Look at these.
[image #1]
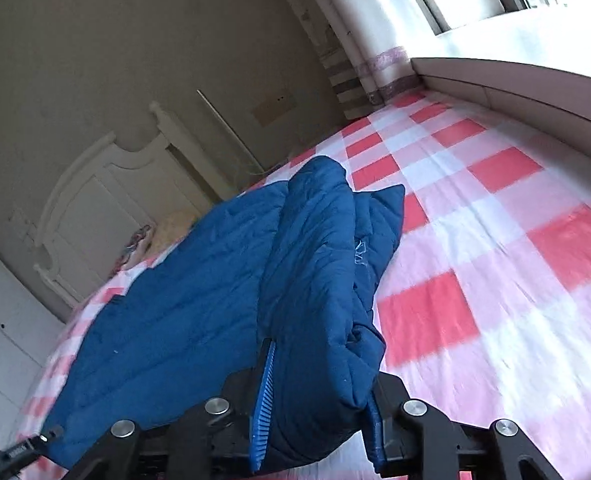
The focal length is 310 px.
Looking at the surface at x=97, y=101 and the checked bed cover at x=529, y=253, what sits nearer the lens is the checked bed cover at x=529, y=253.
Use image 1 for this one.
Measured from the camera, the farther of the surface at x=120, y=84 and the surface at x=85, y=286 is the surface at x=85, y=286.
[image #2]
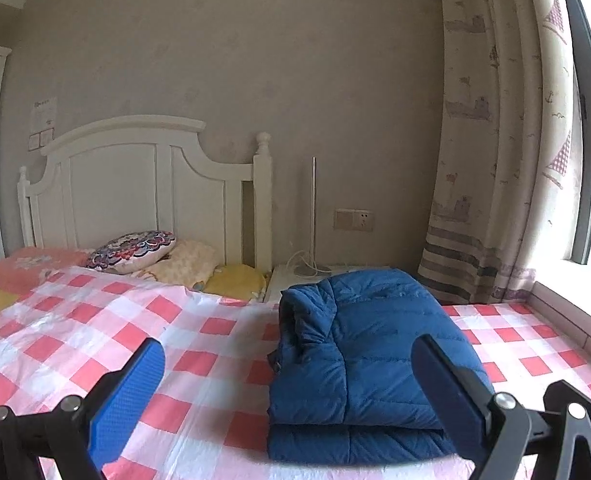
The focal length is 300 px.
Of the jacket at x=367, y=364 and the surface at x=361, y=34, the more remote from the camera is the surface at x=361, y=34.
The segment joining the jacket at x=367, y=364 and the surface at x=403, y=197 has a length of 110.1 centimeters.
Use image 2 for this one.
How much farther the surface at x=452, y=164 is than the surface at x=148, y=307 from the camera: 44.4 centimeters.
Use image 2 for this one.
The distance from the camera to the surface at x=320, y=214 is 128.4 centimeters.
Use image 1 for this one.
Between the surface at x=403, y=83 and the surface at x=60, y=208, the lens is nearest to the surface at x=403, y=83.
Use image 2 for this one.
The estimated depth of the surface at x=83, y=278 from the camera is 55.8 centimeters.
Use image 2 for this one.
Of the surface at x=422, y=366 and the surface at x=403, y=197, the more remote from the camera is the surface at x=403, y=197.
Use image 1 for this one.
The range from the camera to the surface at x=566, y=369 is 10.2 centimeters.
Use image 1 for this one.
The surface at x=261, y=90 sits 116.6 centimeters from the camera.
